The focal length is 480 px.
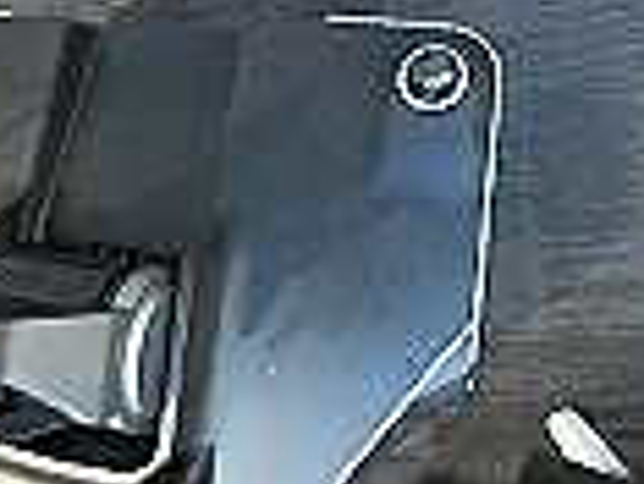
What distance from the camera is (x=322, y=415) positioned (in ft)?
1.24

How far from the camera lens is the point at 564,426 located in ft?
2.07

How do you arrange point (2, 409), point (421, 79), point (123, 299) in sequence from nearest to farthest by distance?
point (2, 409) → point (123, 299) → point (421, 79)

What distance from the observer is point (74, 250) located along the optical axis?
1.491 feet

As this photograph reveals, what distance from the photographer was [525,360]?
2.155ft

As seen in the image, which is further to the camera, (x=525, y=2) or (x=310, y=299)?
(x=525, y=2)

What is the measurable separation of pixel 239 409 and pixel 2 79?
40.9 cm

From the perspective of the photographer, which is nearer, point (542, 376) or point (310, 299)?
point (310, 299)

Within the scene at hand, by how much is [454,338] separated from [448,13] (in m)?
0.50

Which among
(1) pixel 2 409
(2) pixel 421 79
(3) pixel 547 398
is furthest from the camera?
(3) pixel 547 398

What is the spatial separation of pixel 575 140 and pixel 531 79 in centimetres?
10.0

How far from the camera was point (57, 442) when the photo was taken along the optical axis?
0.39m

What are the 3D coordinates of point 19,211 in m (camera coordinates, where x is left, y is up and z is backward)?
(0.294, 0.029, -0.443)

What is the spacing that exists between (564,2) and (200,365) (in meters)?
0.66

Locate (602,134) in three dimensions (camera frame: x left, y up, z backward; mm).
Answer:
(-364, 140, -654)

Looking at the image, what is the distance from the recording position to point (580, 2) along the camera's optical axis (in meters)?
0.66

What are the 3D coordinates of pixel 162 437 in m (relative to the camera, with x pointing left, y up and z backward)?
(0.127, -0.156, -0.374)

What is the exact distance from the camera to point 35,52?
468 mm

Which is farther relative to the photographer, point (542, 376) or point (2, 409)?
point (542, 376)

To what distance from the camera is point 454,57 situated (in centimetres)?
40.7

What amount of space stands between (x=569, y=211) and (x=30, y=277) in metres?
0.63

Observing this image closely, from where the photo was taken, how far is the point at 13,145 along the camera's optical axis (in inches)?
17.93

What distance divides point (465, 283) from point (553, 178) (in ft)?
1.17
